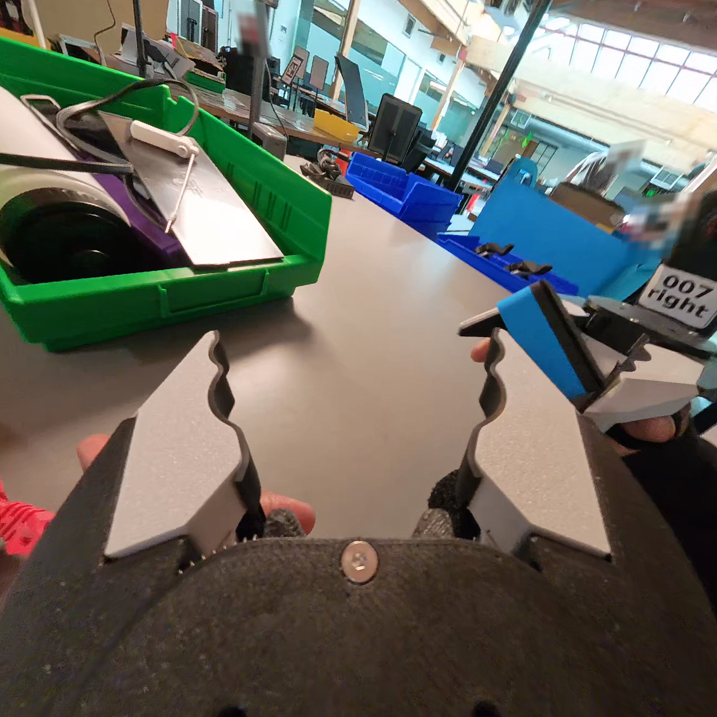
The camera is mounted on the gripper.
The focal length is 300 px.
Estimate the depth separation of the surface at (285,87) relative to the surface at (383,322). Measure in cm. Return JSON.
Answer: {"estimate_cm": 399.5}
Tell me if the surface at (393,353) is beyond 50 cm from the camera. Return JSON.
Answer: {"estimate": false}
Depth estimate for the surface at (301,254), please. Measure in cm. Return JSON.
Answer: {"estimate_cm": 28.7}
What's the depth to the surface at (55,22)? Measure in cm. Return JSON.
Answer: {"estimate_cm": 111.0}
Which is the closer of the two, the surface at (633,58) or the surface at (487,40)? Return JSON.
Answer: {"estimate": "surface at (633,58)"}
